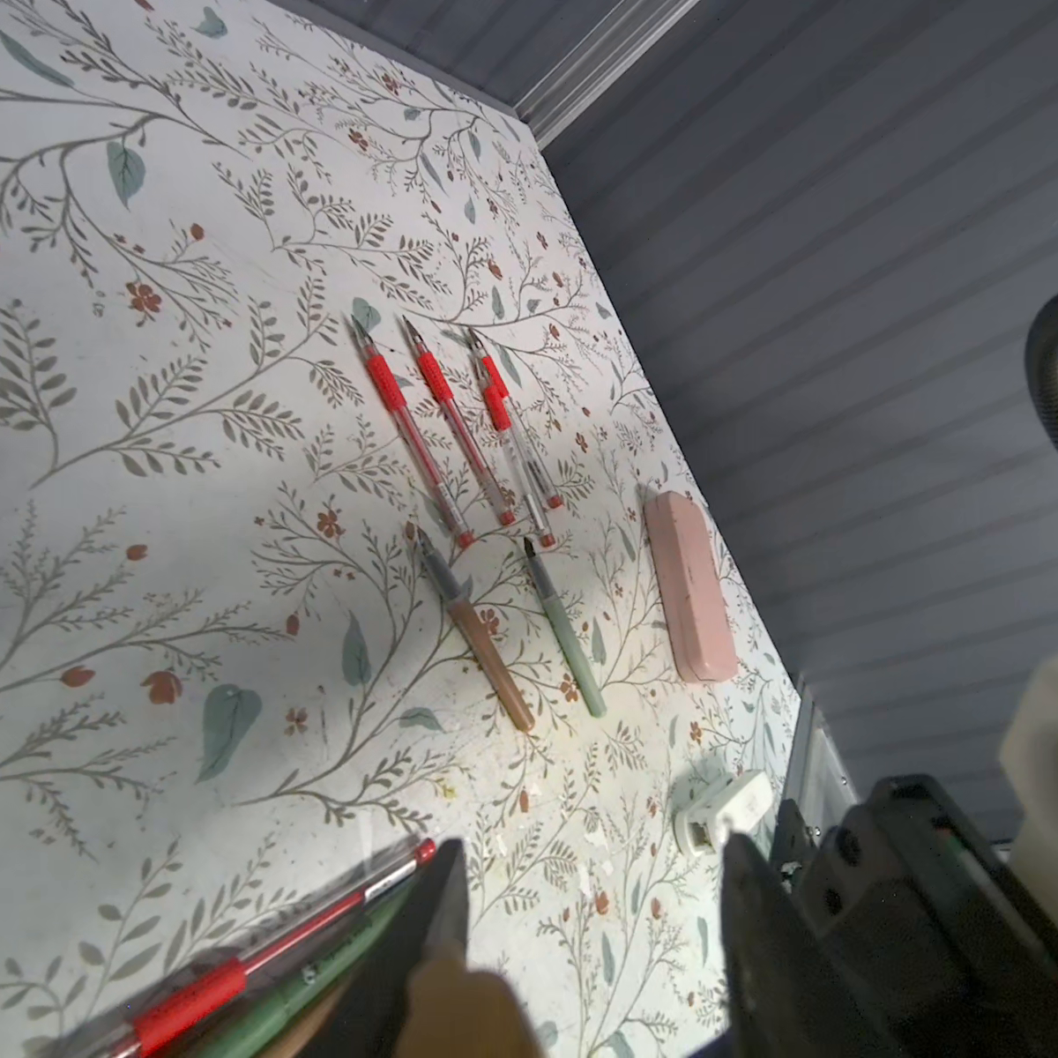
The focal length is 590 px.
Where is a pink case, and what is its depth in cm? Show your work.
Location: (689, 585)
Edges: (667, 491), (712, 682)
Size in pixels = √((712 - 667)² + (682 - 491)²) = 196 px
True size ≈ 16.7 cm
Distance from the camera = focal length × true size / size in pixels = 590 × 16.7 / 196 = 50.3 cm
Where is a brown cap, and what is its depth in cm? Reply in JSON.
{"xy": [469, 1008], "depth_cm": 6.4}
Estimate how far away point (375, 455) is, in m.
0.321
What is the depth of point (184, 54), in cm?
30.9
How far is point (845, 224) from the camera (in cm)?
62.0
